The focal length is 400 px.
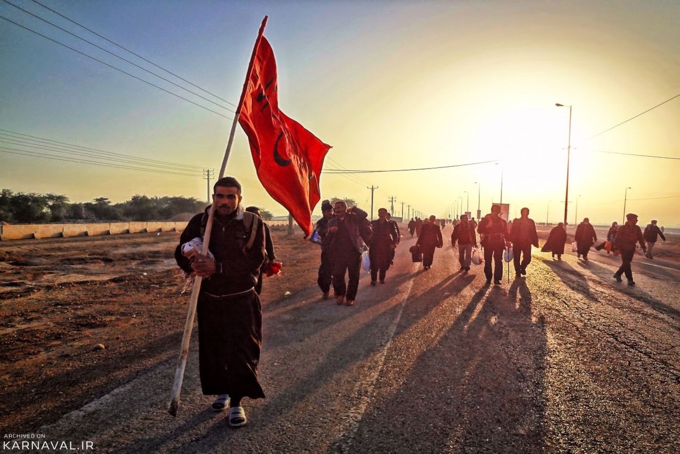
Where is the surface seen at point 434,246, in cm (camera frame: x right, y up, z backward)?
(324, -67, -1379)

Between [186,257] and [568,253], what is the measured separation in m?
24.4

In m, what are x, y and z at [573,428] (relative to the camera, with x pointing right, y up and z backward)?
(1.78, -1.53, -3.06)

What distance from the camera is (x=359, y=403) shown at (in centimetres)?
347

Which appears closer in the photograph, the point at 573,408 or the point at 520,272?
the point at 573,408

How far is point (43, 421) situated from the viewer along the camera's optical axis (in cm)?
315

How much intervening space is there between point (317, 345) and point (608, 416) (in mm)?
3098

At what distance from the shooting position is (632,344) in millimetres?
5188

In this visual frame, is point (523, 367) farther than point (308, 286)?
No

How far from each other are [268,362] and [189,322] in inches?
66.3

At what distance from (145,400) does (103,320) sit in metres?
4.06

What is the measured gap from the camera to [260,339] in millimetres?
3605

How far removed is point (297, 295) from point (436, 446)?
643 cm

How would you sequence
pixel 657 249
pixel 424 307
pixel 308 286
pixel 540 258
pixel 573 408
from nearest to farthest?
pixel 573 408, pixel 424 307, pixel 308 286, pixel 540 258, pixel 657 249

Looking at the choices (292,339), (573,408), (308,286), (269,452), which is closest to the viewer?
(269,452)

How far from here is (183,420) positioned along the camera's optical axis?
3195mm

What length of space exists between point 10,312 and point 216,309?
6.47 m

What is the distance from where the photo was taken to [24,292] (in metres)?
9.48

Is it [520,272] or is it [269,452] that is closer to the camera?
[269,452]

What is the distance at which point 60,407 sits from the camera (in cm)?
340

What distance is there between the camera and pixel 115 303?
27.7 feet

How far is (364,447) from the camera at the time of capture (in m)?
2.79

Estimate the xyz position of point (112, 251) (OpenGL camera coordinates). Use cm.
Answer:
(-1181, -128, -2084)
